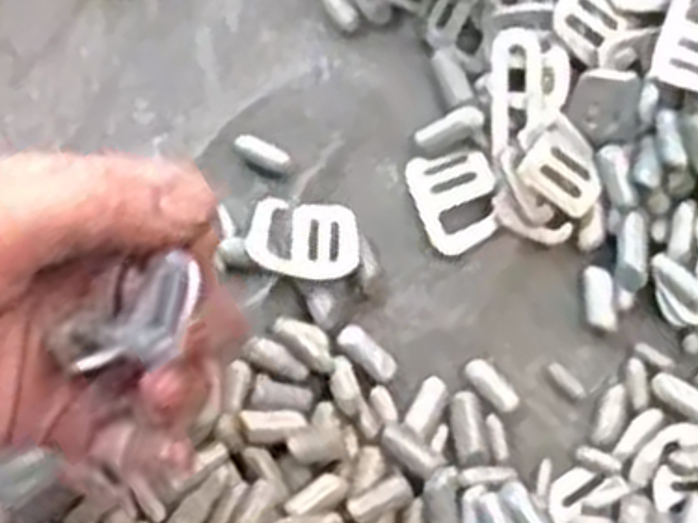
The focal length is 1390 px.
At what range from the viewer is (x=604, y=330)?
0.432m

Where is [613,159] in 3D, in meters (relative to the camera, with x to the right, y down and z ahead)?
(0.082, -0.032, 0.434)

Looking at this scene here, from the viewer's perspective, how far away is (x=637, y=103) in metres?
0.431

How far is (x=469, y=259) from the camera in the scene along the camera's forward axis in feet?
1.418

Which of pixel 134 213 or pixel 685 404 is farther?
pixel 685 404

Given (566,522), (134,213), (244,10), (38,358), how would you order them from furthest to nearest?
(244,10)
(566,522)
(38,358)
(134,213)

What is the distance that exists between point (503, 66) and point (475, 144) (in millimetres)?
26

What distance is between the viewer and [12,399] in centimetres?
35.4

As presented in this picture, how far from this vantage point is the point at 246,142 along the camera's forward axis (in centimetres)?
44.0

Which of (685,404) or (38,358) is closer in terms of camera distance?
(38,358)

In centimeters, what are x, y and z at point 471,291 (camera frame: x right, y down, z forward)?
(3.8, 0.9, 42.9)

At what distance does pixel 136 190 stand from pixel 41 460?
0.395 feet

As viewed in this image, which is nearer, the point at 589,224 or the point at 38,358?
the point at 38,358

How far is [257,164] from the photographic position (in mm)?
440

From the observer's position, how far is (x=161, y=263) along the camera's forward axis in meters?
0.327

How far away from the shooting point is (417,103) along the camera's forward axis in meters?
0.452

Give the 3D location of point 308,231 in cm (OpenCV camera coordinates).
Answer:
(-1.3, -0.9, 42.6)

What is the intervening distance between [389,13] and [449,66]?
0.087 feet

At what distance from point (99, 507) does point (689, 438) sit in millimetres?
177

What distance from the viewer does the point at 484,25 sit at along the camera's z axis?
44.1cm

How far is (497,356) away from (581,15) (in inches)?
4.27

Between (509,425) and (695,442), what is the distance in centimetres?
5.6

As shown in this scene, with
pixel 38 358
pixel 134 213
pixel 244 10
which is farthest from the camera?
pixel 244 10
